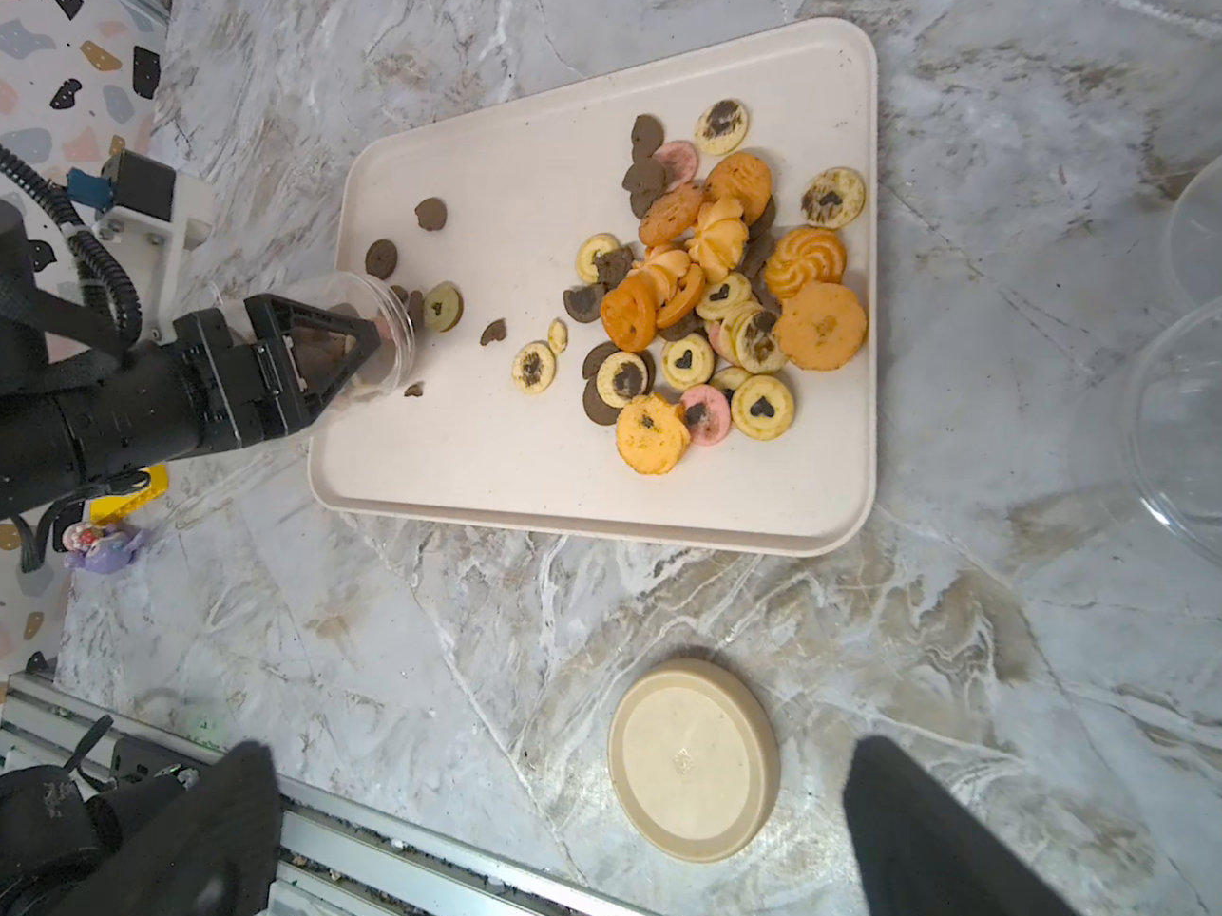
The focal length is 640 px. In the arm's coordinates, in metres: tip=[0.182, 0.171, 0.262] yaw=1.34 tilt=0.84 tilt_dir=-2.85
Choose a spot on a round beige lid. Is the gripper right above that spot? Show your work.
Round beige lid: at (694, 755)
Going straight down, the gripper lands at: (820, 640)
Gap right in the image ≈ -0.058 m
Gap up in the image ≈ -0.051 m
Image right, in the arm's axes = (cos(yaw), sin(yaw)) = (cos(1.34), sin(1.34)) = (0.229, 0.973)
Image up, in the arm's axes = (-sin(yaw), cos(yaw)) = (-0.973, 0.229)
Move = gap right × image right + gap up × image up = -0.058 × (0.229, 0.973) + (-0.051) × (-0.973, 0.229) = (0.036, -0.068) m
New position = tip + move = (0.182, 0.171) + (0.036, -0.068) = (0.218, 0.103) m
Length of the move = √(0.036² + (-0.068)²) = 0.077 m
Lined up (within 0.02 m)? 0.077 ≥ 0.02, so no
